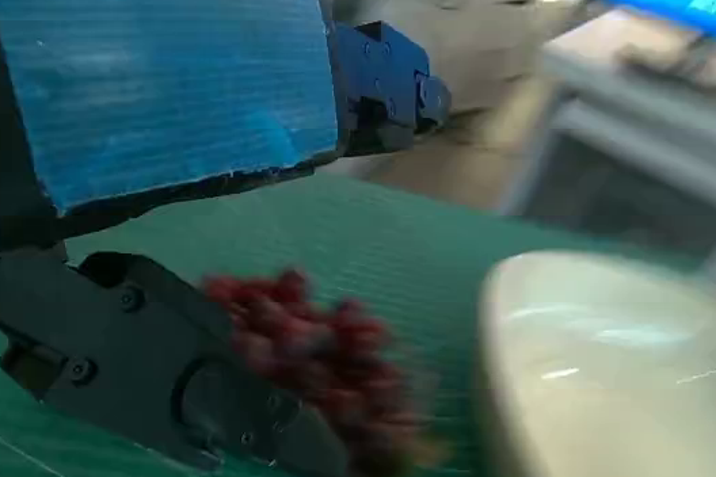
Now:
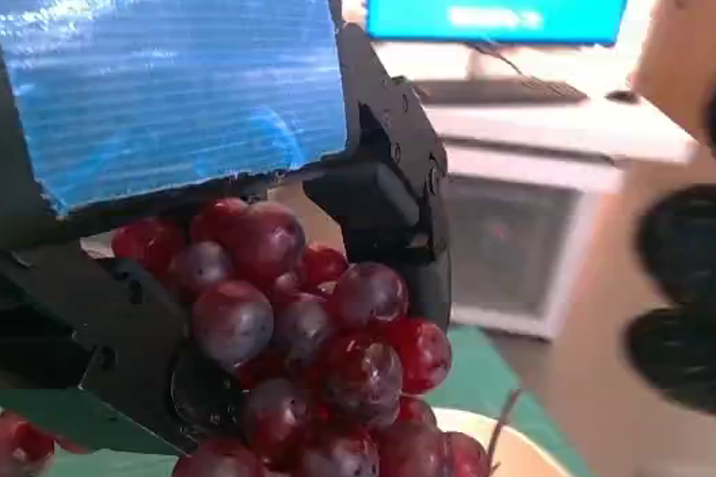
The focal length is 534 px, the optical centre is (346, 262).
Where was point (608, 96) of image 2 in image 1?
out of view
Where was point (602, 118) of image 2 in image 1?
out of view
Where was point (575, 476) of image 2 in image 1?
out of view
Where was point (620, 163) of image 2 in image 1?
out of view
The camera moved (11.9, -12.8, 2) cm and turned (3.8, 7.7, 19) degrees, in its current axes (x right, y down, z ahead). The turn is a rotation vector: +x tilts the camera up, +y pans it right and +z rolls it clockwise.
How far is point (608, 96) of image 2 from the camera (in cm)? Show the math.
Same point in image 1: out of view, so can't triangulate
Depth ~ 146.9 cm
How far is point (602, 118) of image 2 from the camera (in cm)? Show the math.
Same point in image 1: out of view, so can't triangulate
Depth ~ 128.8 cm
